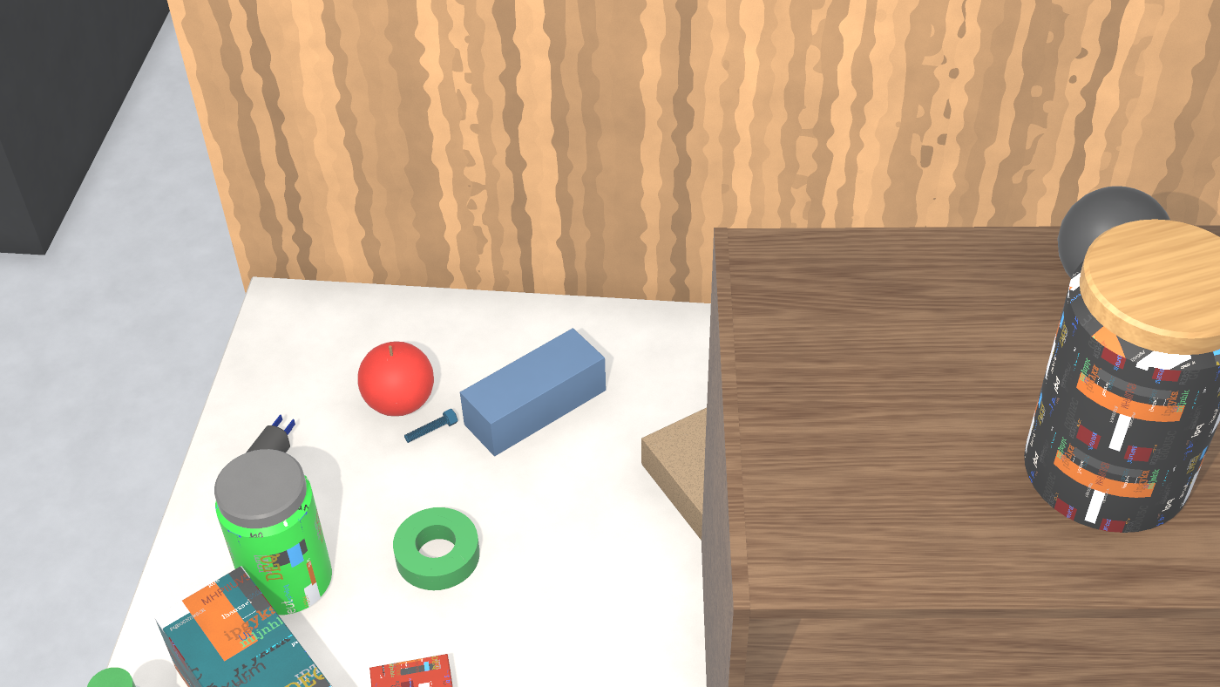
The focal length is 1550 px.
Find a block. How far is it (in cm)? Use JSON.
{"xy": [533, 391], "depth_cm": 130.0}
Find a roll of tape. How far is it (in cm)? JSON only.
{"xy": [441, 567], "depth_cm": 120.8}
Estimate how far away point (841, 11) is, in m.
1.186
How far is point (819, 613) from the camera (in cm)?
79.7
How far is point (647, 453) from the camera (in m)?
1.276
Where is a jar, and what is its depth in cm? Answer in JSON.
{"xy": [1131, 378], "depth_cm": 73.7}
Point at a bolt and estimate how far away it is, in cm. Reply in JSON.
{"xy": [434, 425], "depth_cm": 132.1}
